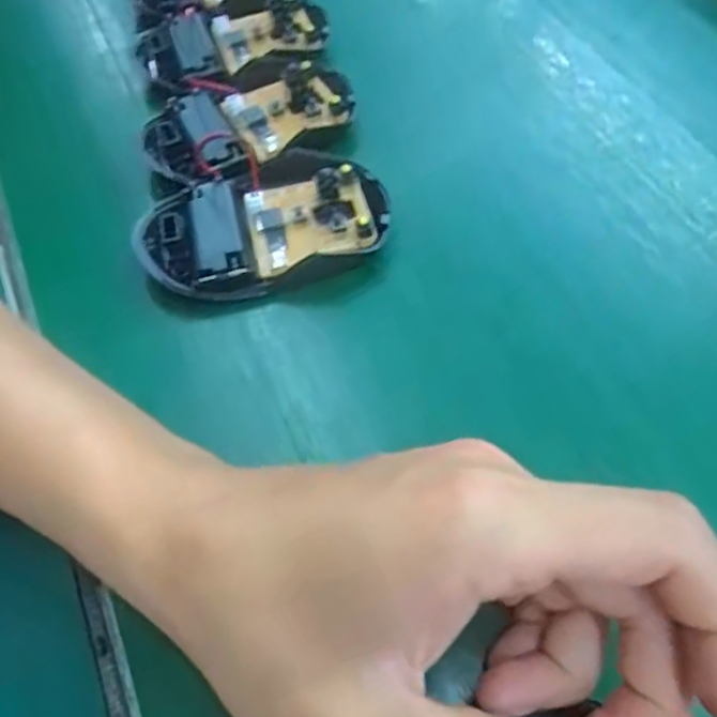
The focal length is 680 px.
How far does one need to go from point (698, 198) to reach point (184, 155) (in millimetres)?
211

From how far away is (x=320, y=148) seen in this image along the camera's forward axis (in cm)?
28.8

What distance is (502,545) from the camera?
133 mm

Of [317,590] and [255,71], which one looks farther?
[255,71]

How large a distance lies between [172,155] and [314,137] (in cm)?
6.0

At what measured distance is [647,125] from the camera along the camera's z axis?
300 mm

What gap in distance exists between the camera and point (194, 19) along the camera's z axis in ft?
1.12

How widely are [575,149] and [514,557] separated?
21.9cm

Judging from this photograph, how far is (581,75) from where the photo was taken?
0.32 metres

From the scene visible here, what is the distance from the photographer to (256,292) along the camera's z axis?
0.844 ft

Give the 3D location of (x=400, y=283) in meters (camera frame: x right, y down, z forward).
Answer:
(0.016, -0.029, 0.260)

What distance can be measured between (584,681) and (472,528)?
6.3cm

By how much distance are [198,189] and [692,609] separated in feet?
0.74

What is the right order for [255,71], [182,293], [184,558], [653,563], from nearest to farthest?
[653,563] → [184,558] → [182,293] → [255,71]

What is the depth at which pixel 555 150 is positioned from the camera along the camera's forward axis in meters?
0.30

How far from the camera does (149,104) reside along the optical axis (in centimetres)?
32.9

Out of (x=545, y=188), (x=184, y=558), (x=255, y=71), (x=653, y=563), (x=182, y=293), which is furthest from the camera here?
(x=255, y=71)

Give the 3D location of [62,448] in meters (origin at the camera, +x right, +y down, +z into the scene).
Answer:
(-0.072, 0.022, 0.166)

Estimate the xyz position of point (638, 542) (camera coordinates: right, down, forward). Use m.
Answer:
(0.054, 0.036, 0.133)

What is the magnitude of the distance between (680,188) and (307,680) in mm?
242

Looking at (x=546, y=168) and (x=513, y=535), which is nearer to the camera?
(x=513, y=535)

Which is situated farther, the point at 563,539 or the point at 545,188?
the point at 545,188

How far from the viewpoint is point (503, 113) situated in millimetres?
315
